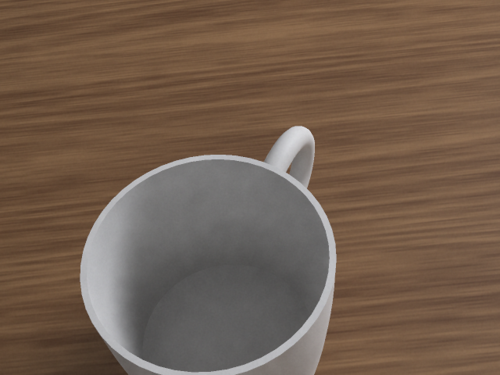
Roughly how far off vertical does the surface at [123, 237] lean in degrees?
2
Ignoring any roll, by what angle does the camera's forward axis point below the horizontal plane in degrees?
54
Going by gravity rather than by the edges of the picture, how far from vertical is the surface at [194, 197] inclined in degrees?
2
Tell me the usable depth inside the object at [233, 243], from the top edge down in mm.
74
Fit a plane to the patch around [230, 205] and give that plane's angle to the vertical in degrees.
3
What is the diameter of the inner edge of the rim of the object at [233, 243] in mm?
85
